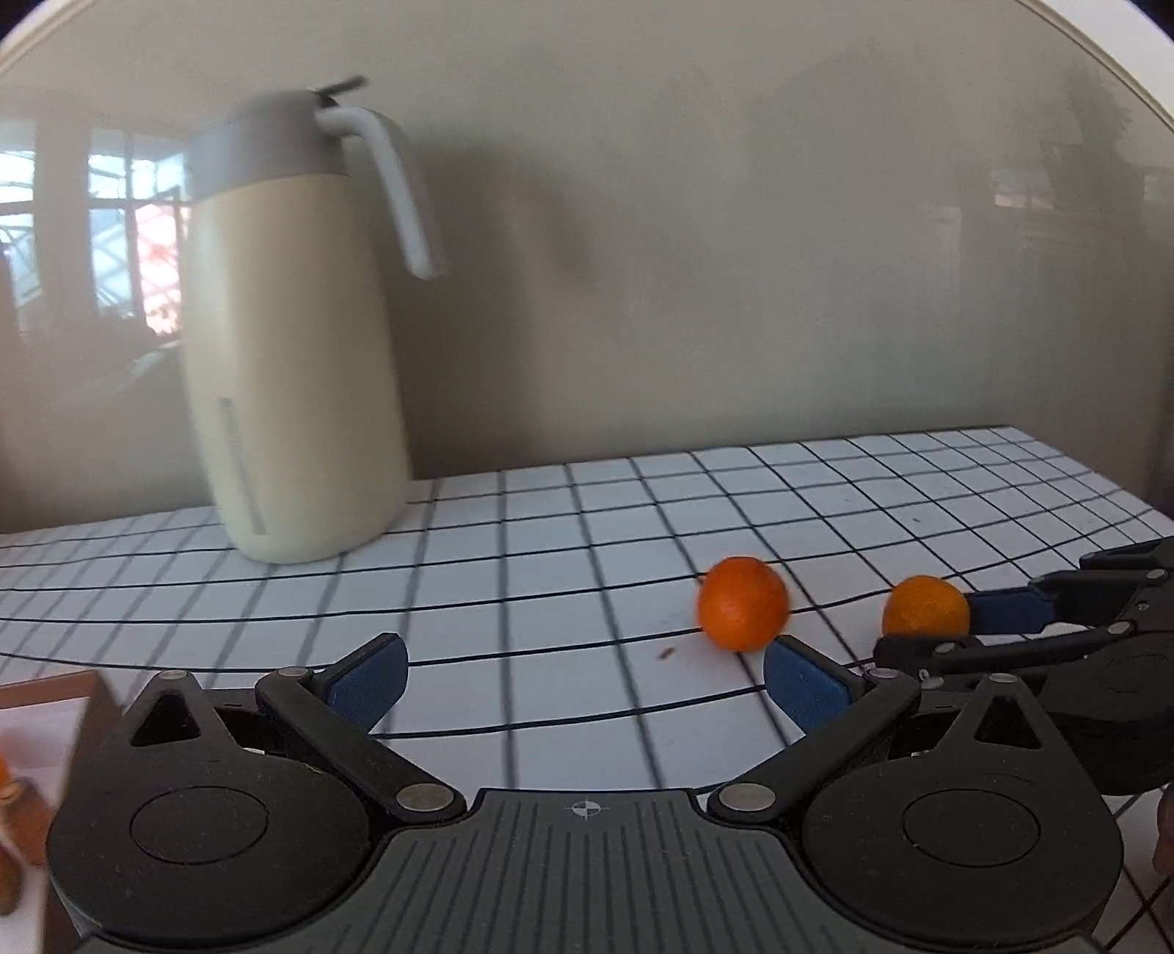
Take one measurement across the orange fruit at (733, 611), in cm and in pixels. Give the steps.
True size ≈ 3.7 cm
Edge pixels: (708, 637), (774, 571)
Size in the image = √((774 − 708)² + (637 − 571)²) = 93 px
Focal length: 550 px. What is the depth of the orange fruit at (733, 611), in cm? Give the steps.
Distance from the camera = focal length × true size ÷ size in the image = 550 × 3.7 ÷ 93 = 21.9 cm
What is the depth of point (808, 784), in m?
0.06
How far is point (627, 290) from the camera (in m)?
0.40
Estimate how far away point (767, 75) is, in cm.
32.7
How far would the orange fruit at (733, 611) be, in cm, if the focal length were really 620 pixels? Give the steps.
Distance from the camera = focal length × true size ÷ size in the image = 620 × 3.7 ÷ 93 = 24.7 cm
